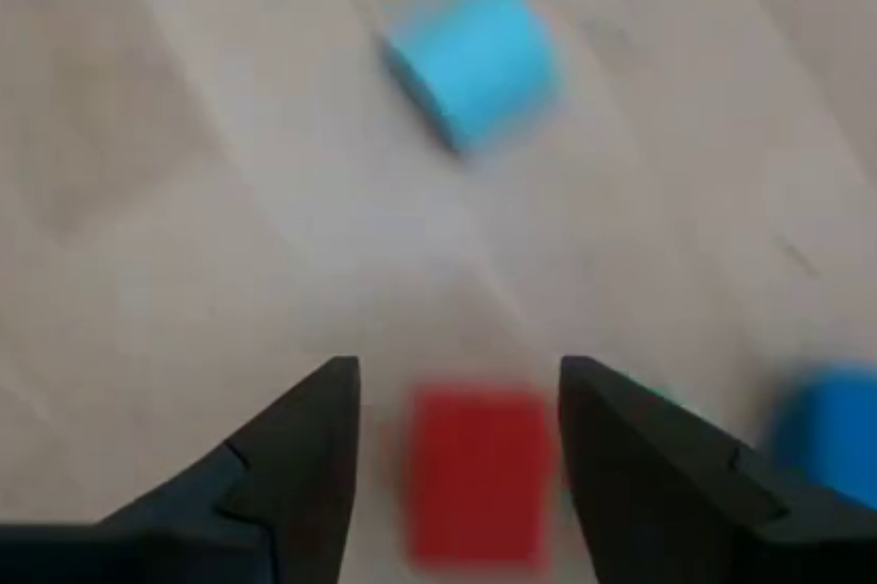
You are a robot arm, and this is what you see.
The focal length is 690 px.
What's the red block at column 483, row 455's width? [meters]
0.029 meters
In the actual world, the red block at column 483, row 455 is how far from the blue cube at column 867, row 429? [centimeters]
8.2 centimeters
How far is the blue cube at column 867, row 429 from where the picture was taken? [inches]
5.7 inches
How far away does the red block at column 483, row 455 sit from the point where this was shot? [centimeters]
14.3 centimeters
